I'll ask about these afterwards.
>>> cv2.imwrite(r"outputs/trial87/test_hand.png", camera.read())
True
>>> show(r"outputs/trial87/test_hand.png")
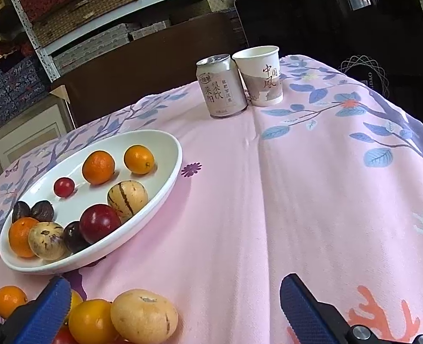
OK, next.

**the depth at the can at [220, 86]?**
15.0 in.

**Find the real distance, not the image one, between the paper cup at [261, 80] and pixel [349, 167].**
8.1 in.

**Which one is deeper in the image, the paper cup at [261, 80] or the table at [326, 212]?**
The paper cup.

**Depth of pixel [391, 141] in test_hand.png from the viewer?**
9.1 in.

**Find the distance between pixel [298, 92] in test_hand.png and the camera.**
15.6 in.

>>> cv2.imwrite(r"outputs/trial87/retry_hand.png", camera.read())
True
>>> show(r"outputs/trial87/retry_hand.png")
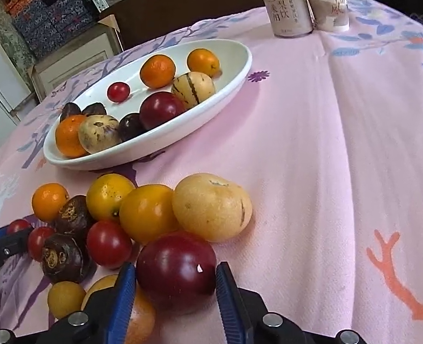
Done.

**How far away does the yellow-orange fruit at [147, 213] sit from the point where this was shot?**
5.7 in.

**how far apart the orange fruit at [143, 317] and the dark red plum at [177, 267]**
1.3 in.

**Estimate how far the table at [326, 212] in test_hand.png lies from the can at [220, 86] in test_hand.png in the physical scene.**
10.0 in.

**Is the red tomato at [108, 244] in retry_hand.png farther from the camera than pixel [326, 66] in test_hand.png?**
No.

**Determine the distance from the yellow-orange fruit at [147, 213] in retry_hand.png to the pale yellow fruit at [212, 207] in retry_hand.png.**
1.6 in.

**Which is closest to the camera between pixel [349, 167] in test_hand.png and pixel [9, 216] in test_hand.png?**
Pixel [349, 167] in test_hand.png.

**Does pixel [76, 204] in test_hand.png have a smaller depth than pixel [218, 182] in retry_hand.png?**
No.

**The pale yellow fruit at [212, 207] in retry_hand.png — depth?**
5.1 in.

